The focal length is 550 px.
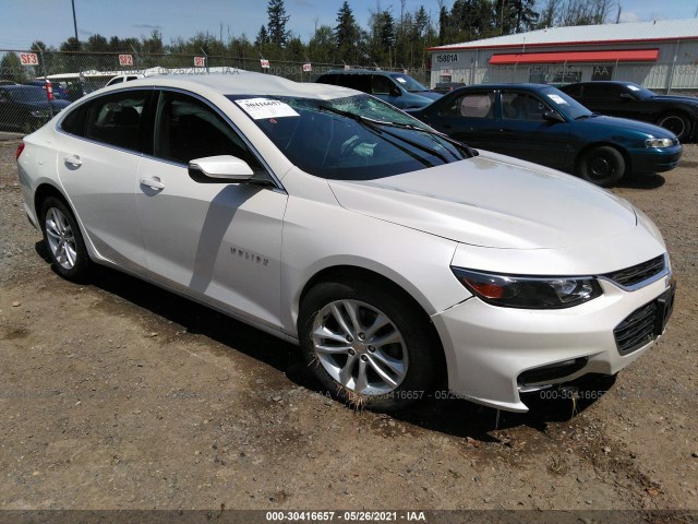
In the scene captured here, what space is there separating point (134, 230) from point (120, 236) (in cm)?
21

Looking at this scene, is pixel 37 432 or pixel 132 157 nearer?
pixel 37 432

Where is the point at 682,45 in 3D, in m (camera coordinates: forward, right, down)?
(30.86, 18.75, -12.18)

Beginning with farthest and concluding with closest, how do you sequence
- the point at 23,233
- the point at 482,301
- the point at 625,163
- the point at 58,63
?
the point at 58,63 > the point at 625,163 > the point at 23,233 > the point at 482,301

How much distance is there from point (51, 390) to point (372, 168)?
2.16 metres

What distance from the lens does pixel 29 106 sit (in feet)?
44.5

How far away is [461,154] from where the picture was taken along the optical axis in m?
3.75

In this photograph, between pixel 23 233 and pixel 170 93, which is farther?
pixel 23 233

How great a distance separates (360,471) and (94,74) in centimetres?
2098

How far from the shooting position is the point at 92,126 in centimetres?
404

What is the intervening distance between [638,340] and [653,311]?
178 millimetres

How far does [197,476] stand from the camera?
241 cm

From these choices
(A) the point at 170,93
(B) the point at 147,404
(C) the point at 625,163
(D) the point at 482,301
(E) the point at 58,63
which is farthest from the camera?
(E) the point at 58,63

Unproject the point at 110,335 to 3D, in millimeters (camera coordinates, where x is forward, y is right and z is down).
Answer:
(3645, -1584, 489)

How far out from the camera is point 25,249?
17.6 feet

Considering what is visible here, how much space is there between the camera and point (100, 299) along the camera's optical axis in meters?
4.21

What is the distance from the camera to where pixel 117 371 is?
3223 millimetres

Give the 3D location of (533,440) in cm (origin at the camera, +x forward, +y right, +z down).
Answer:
(266, 90, 87)

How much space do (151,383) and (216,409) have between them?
0.49m

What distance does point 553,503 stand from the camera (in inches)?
89.4

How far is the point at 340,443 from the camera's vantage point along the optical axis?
8.59ft

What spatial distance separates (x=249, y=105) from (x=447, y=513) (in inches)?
93.9
